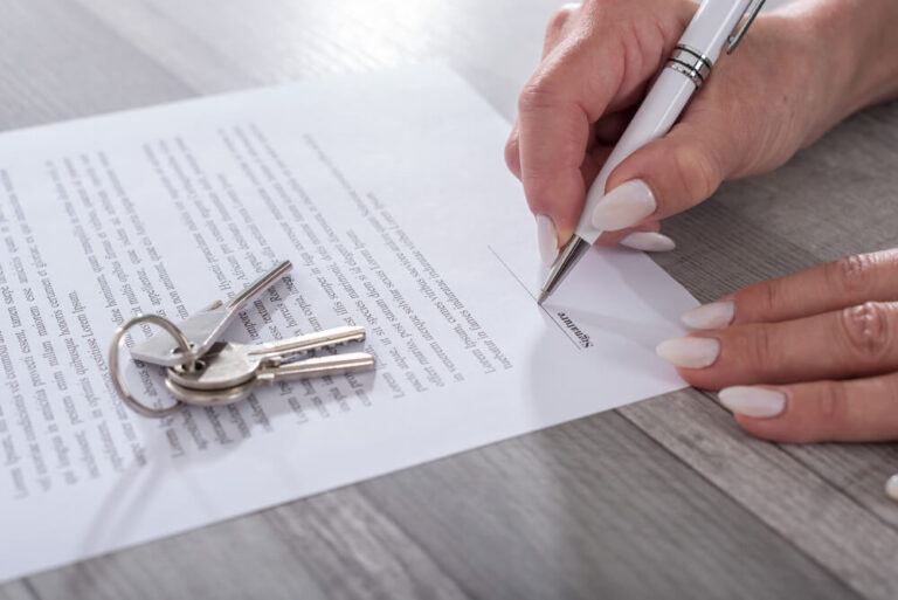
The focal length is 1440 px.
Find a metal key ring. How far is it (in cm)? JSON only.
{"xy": [118, 349], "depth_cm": 39.3}
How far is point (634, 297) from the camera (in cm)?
44.1
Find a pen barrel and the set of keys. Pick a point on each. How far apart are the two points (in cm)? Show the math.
Pen barrel: pixel (640, 136), depth ≈ 44.4 cm
Set of keys: pixel (230, 359), depth ≈ 39.6 cm
Gap in the image plane ≈ 13.6 cm
Depth gap = 44.4 - 39.6 = 4.8 cm
Straight-line distance = √(gap in the image plane² + depth gap²) = √(13.6² + 4.8²) = 14.4 cm
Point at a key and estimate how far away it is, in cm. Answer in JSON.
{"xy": [273, 378], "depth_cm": 39.3}
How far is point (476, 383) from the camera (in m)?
0.402
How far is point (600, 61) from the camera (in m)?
0.464
